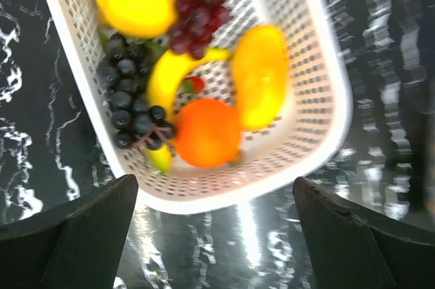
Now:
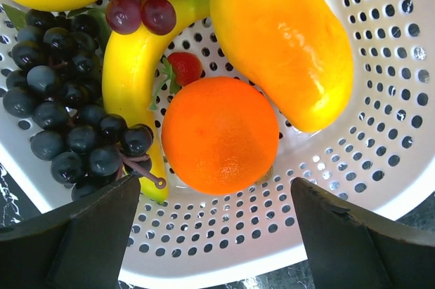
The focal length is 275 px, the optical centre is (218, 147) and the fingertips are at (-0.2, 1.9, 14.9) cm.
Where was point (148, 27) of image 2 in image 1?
[189, 55]
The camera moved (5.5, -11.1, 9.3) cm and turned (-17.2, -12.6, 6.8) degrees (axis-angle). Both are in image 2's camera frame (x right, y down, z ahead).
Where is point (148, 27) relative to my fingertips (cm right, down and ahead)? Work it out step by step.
Match in image 1: (189, 55)
Lens distortion: small
With the camera's turn undone = (189, 55) rotated by (17.2, 12.6, -6.8) degrees = (232, -49)
Parallax in x = 232 - 148 = 84 px
Pixels from centre = 232 - 218 = 14 px
Depth = (focal length * move right - pixels from centre * move ahead) / parallax = (275 * 5.5 - 14 * 9.3) / 84 = (1512.5 - 130.2) / 84 = 1382.3 / 84 = 16.5 cm
Right of the camera = (x - centre x) * depth / focal length = (148 - 218) * 16.5 / 275 = -4.2 cm
Down from the camera = (y - centre y) * depth / focal length = (27 - 147) * 16.5 / 275 = -7.2 cm
From the fingertips = (right, down, depth) - fingertips = (-4.2, -7.2, 16.5) - (-0.2, 1.9, 14.9) = (-4.0, -9.1, 1.6) cm
Is that point where the fingertips would close? no
